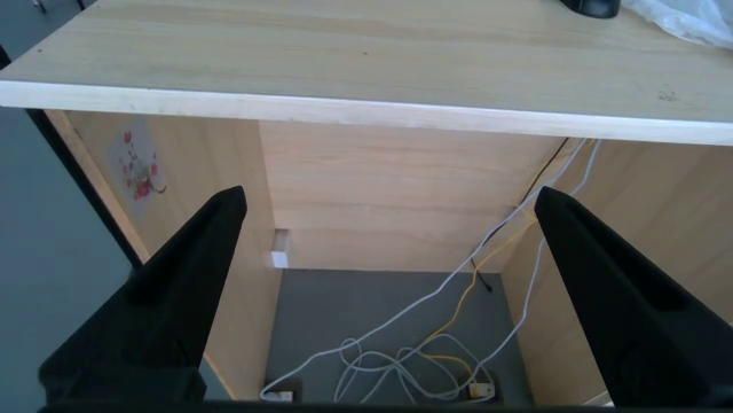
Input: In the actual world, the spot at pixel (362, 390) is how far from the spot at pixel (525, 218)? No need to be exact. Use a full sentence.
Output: From the spot at pixel (362, 390) to the spot at pixel (525, 218) it is 654 mm.
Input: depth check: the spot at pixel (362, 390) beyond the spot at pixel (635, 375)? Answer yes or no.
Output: Yes
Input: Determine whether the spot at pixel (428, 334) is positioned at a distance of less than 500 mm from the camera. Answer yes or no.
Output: No
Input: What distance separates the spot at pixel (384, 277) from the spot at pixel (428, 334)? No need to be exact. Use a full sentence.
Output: Measured in 3D, the distance from the spot at pixel (384, 277) to the spot at pixel (428, 334) is 221 mm.
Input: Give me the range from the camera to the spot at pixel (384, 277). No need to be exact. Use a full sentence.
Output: From the lens, the spot at pixel (384, 277) is about 1206 mm away.
